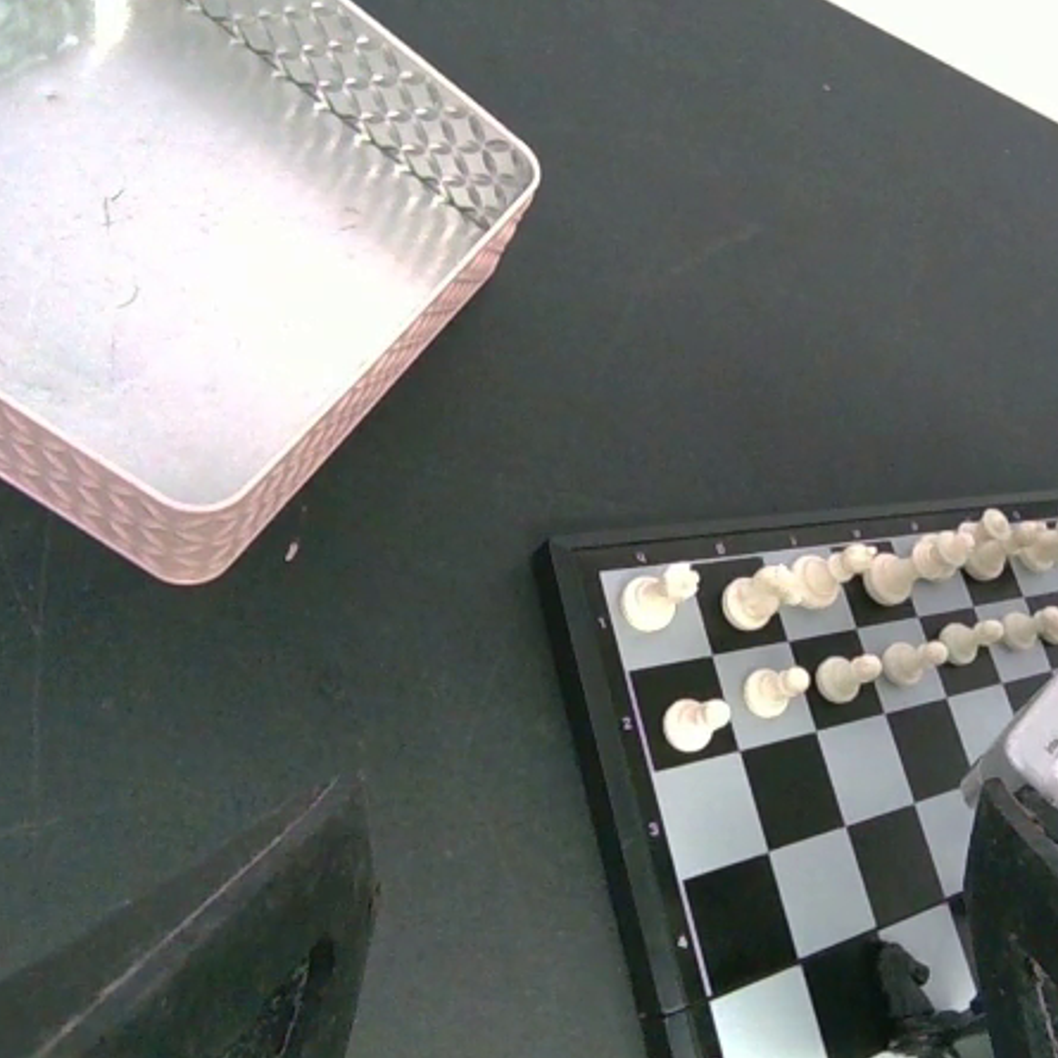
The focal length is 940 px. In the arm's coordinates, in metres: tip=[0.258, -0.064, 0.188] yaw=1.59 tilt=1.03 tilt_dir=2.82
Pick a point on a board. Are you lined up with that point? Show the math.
Board: at (790, 845)
Spot straight below the gripper: (339, 942)
Offset right in the image ≈ 0.128 m
Offset up in the image ≈ 0.032 m
Image right, in the arm's axes = (cos(yaw), sin(yaw)) = (cos(1.59), sin(1.59)) = (-0.019, 1.000)
Image up, in the arm's axes = (-sin(yaw), cos(yaw)) = (-1.000, -0.019)
Move = offset right · image right + offset up · image up = 0.128 · (-0.019, 1.000) + 0.032 · (-1.000, -0.019) = (-0.034, 0.127) m
Goal = tip + move = (0.258, -0.064) + (-0.034, 0.127) = (0.224, 0.063) m
Distance to move = √((-0.034)² + 0.127²) = 0.131 m
Lined up (within 0.02 m)? 0.131 ≥ 0.02, so no
